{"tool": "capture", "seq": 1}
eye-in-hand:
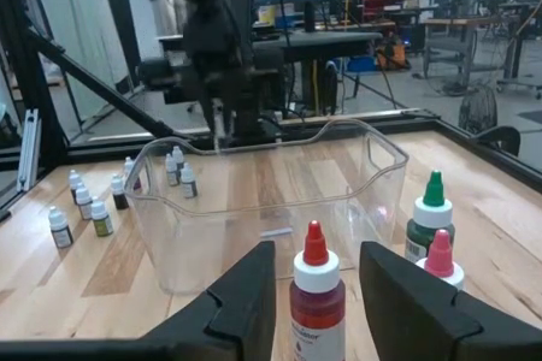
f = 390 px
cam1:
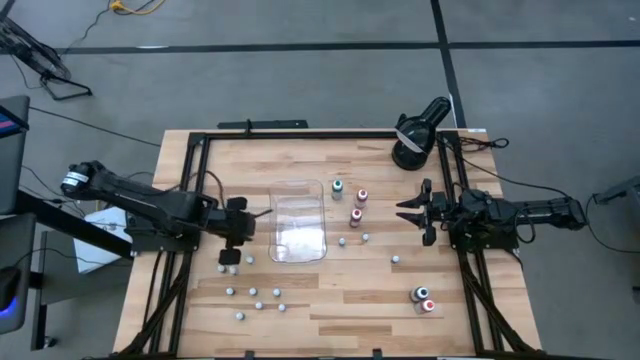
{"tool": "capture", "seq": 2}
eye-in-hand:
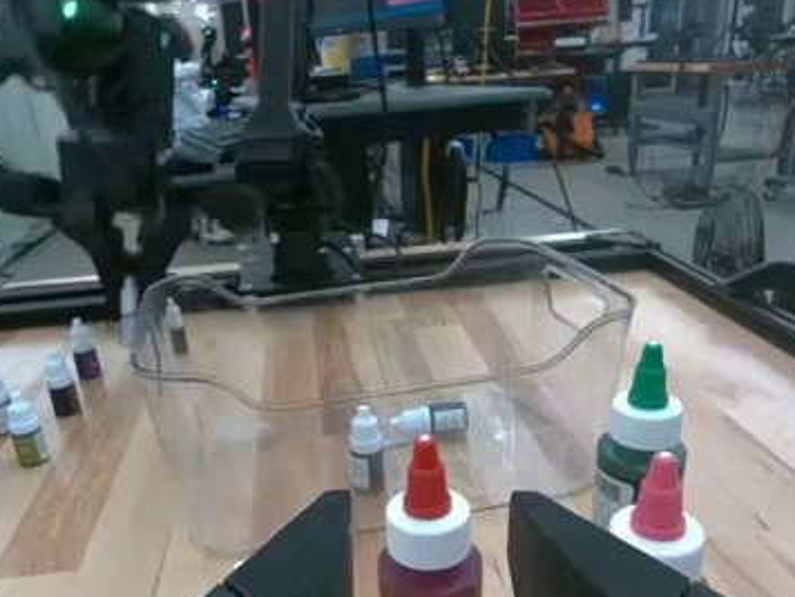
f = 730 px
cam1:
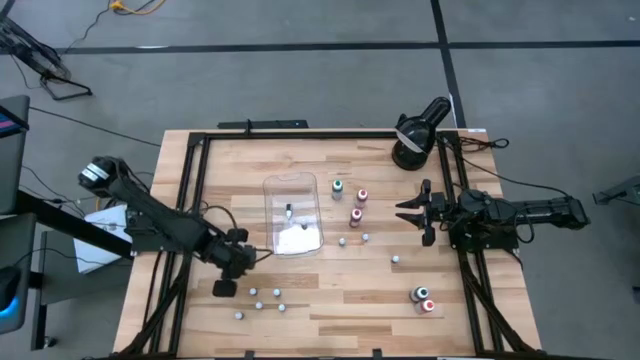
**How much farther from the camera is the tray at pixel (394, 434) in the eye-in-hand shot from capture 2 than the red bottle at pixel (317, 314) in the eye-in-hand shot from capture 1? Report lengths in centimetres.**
11.1

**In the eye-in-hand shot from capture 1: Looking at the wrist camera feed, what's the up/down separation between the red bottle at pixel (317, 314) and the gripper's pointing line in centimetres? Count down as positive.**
9.4

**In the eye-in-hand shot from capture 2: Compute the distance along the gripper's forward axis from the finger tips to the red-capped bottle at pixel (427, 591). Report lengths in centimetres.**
9.3

